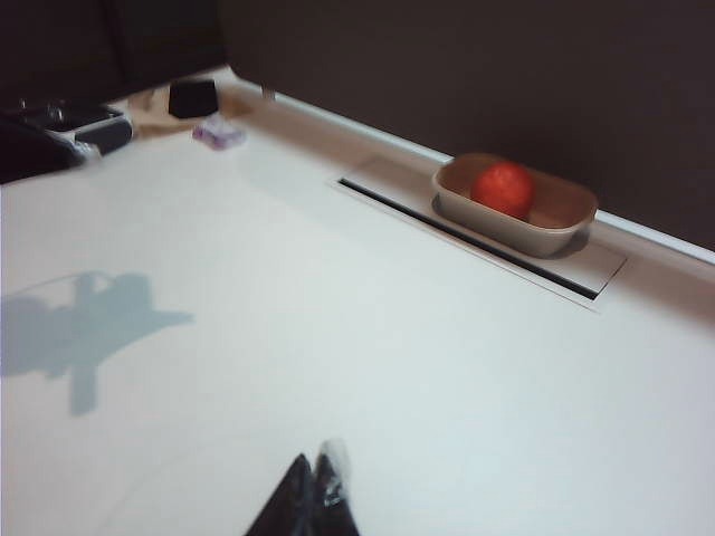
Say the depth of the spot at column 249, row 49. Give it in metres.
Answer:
0.912 m from the camera.
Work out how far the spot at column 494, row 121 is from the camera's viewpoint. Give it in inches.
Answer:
Around 25.4 in.
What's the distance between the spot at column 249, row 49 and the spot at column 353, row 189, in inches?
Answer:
Estimated: 15.6 in.
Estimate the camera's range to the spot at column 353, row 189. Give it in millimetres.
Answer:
Somewhere near 706 mm.
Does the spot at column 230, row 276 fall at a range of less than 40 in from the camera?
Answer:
Yes
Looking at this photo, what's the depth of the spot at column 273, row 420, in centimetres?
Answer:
Maybe 42.0 cm.
